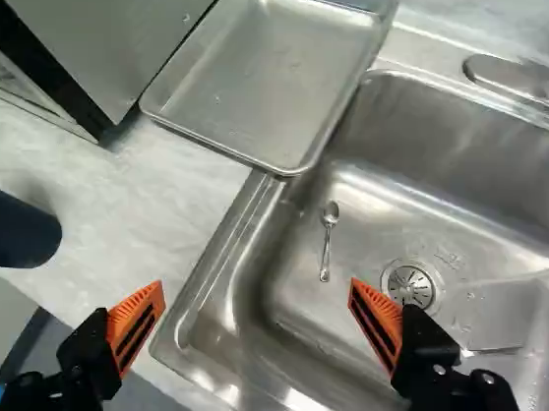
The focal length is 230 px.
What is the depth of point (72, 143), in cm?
29.1
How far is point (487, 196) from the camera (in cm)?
36.2
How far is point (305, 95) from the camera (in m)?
0.279
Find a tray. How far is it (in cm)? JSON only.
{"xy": [259, 85], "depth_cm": 28.8}
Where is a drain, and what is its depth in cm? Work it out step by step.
Position in the image: (409, 283)
Endpoints: (386, 281), (435, 290)
Apparent size = √((435 − 386)² + (290 − 281)²) = 50 px
Physical size ≈ 8.8 cm
Depth = focal length × physical size ÷ apparent size = 230 × 8.8 ÷ 50 = 40.5 cm
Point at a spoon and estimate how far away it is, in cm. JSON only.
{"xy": [331, 211], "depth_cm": 44.5}
